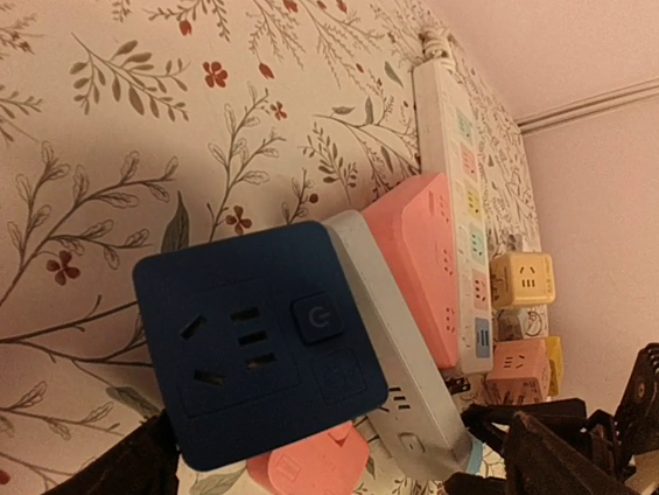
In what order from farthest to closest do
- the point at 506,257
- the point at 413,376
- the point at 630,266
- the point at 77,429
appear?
the point at 630,266 → the point at 506,257 → the point at 413,376 → the point at 77,429

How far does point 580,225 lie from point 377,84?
0.632 metres

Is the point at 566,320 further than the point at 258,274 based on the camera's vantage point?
Yes

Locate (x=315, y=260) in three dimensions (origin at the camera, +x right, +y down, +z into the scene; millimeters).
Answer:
(-4, 4, 116)

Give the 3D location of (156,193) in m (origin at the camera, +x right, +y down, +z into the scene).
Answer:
(-0.073, -0.023, 0.158)

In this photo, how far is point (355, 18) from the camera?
0.314m

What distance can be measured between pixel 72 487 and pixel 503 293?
0.413 m

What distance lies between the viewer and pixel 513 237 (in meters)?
0.499

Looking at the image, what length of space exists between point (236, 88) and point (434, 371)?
0.610 ft

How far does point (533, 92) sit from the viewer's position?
2.343 feet

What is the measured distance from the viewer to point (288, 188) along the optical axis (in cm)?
21.8

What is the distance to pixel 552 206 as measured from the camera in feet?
2.514

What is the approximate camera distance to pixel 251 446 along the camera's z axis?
0.093 m

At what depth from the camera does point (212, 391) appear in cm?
9.3

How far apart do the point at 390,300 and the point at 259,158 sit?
10.0 cm

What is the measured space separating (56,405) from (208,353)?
0.073m

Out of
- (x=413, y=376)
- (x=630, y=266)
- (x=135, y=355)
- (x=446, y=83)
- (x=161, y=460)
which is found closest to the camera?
(x=161, y=460)

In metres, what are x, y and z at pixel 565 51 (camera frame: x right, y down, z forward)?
(0.431, -0.359, 0.581)

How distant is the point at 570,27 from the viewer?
0.521 metres

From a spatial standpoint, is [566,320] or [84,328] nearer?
[84,328]

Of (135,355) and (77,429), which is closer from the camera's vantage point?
(77,429)

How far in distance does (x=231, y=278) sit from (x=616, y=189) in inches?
33.43

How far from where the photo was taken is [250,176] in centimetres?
19.9
